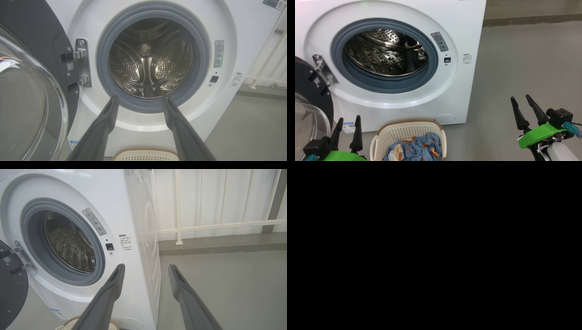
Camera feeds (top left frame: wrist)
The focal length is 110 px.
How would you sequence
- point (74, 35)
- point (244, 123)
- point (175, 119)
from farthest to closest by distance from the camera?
point (244, 123) > point (74, 35) > point (175, 119)

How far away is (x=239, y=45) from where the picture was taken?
0.895 feet

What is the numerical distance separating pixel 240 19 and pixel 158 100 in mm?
318

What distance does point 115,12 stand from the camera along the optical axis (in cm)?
23.9

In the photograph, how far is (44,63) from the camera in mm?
177

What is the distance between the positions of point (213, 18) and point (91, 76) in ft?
1.141

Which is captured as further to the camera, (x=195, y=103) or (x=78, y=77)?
(x=195, y=103)

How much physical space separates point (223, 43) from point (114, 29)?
28.4 centimetres

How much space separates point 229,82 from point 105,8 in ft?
1.276

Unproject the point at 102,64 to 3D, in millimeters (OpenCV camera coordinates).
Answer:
(-107, -38, 293)

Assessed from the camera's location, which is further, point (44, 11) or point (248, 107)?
point (248, 107)

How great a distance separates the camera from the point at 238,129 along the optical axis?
2.432ft

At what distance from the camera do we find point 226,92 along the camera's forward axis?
1.122ft

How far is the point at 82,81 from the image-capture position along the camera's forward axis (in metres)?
0.291

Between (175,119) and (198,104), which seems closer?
(175,119)

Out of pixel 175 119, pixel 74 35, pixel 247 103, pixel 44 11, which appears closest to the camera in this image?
pixel 175 119

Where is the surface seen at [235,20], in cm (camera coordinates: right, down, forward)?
(21.5, -13.7, 24.3)

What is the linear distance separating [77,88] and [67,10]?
6.83 inches

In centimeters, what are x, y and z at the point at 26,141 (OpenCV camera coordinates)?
(-22.5, 12.1, 19.8)

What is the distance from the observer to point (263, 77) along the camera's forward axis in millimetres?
1192

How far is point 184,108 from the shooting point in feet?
1.280

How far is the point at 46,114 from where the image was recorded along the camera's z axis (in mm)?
198

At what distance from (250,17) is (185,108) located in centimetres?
31.2
